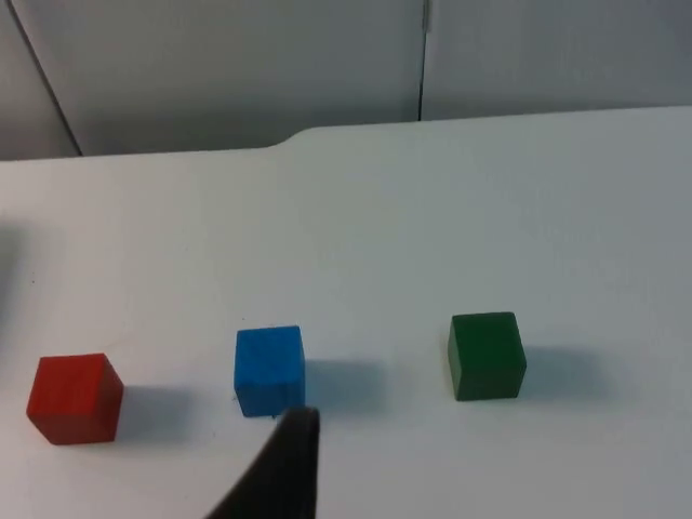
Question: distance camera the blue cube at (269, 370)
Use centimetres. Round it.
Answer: 49 cm

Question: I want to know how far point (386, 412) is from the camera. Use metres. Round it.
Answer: 0.52 m

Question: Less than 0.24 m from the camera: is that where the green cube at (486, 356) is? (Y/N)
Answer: N

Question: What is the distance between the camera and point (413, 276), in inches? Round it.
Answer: 24 in

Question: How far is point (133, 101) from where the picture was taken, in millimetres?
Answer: 733 mm

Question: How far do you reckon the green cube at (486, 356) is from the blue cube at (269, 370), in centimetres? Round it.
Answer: 16 cm

